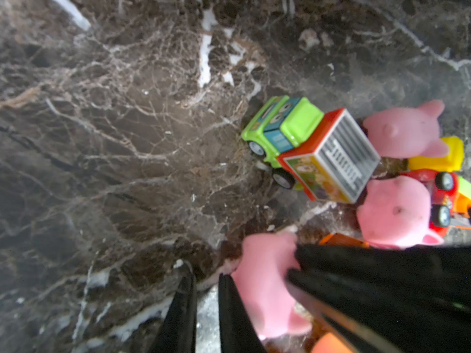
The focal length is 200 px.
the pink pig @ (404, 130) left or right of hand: right
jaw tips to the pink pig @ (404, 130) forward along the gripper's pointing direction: 5.3 cm
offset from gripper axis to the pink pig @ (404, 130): right 11.7 cm, then up 5.5 cm
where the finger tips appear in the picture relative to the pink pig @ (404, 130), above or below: below
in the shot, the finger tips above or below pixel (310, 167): below
